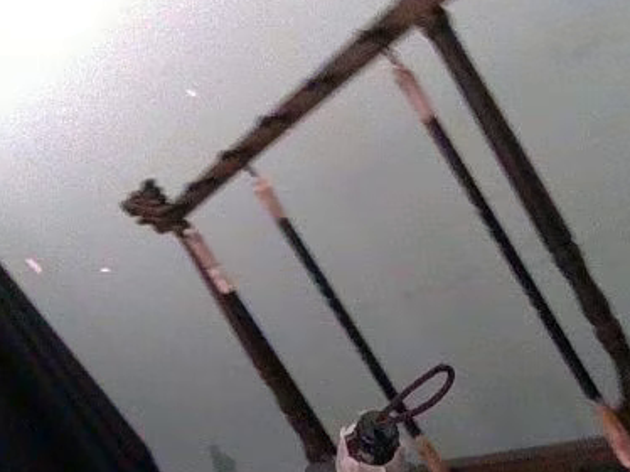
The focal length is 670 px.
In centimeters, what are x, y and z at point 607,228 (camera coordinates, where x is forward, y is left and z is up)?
(45.4, -20.2, 0.5)

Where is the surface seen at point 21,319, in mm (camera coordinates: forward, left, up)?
(1088, 481, -138)

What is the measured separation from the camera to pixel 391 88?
51.2 centimetres

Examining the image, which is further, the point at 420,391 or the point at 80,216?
the point at 80,216

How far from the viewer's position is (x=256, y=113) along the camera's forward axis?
61.1 cm

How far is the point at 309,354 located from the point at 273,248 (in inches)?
5.08

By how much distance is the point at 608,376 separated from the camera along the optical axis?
50.1cm

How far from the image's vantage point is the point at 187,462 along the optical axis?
1.026 metres

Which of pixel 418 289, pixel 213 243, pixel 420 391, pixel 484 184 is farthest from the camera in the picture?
pixel 213 243

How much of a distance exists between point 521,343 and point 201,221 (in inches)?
14.41

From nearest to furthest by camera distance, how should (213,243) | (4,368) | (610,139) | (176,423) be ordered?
(610,139) → (213,243) → (176,423) → (4,368)

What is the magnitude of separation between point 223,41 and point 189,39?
43mm

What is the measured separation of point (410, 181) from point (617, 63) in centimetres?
18.1

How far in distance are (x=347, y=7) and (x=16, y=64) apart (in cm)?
50.3

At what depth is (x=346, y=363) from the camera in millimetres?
687

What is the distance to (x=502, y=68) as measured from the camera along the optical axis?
0.453 meters

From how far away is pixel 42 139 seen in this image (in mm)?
860

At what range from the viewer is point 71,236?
92.8 centimetres

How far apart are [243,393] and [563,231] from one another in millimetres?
613

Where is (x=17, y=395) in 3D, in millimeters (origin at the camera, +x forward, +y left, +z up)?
(1053, 475, -255)

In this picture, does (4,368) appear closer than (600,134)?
No

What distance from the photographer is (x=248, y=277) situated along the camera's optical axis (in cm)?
72.4

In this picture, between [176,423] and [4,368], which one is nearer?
[176,423]
